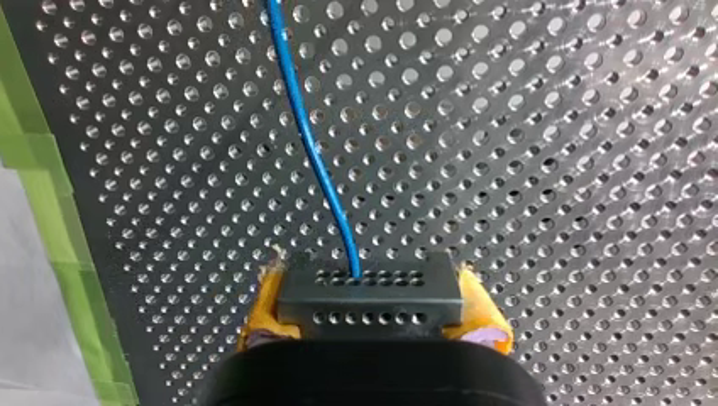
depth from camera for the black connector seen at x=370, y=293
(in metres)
About 0.114 metres.

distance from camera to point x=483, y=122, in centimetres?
About 30.5 centimetres.

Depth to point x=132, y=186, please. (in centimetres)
About 36.8 centimetres.

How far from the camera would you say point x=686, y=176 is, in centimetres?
About 30.0 centimetres.

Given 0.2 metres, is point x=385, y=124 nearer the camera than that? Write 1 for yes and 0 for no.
0

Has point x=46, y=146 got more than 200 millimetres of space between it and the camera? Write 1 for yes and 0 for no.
1

